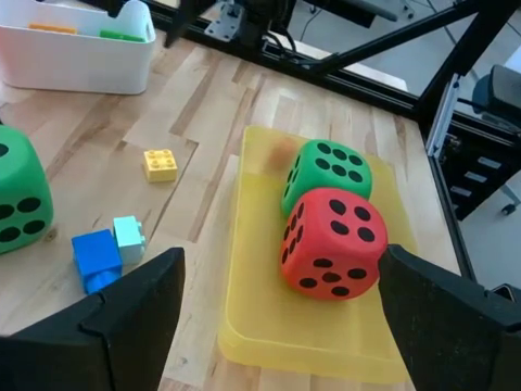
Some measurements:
- If the white bin at pixel (72, 49) were picked up and set down at the dice, which way would it have moved across the image: left or right?
= right
- From the white bin at pixel (72, 49), which vertical direction in the image leads to the dice? Say up or down.
= down
- Will the fingertips stop short of the dice if the gripper is pushed forward 38 cm?
= no
- Hey, if I nudge the gripper 90 cm forward, are the fingertips going to end up past the white bin at pixel (72, 49)?
= yes
